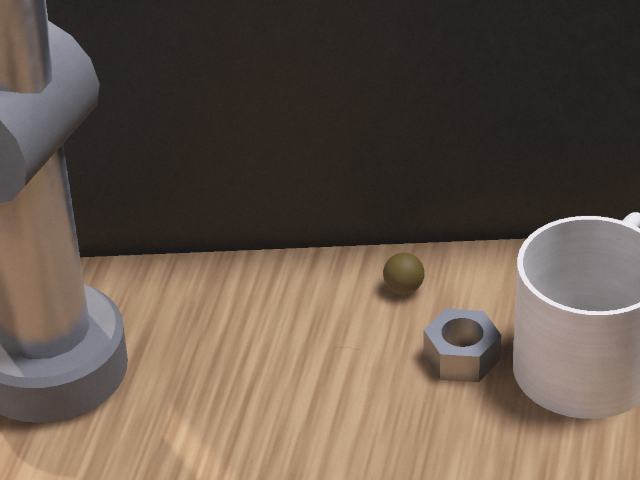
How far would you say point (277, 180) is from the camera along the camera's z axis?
115.7cm

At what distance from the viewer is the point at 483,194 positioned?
46.00 inches

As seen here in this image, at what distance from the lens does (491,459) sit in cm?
105.1

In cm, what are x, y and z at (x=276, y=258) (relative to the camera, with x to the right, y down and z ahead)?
(-2.7, 1.1, 118.5)

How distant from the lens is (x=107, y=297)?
1.113 m

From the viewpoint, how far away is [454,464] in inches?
41.29

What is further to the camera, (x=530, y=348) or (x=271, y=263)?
(x=271, y=263)

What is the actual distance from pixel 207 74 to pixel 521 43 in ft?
0.593

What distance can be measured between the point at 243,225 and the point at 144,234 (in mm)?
61

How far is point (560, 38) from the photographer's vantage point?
3.596 feet

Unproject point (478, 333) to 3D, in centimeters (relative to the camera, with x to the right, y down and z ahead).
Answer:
(9.1, 5.4, 110.9)

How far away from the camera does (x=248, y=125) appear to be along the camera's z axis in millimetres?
1130

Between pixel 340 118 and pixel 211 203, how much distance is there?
0.100 metres

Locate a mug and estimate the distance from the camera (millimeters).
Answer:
(572, 341), 1037 millimeters

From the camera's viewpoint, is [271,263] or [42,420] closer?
[42,420]

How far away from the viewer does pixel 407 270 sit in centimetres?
113.9

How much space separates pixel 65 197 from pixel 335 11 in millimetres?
188
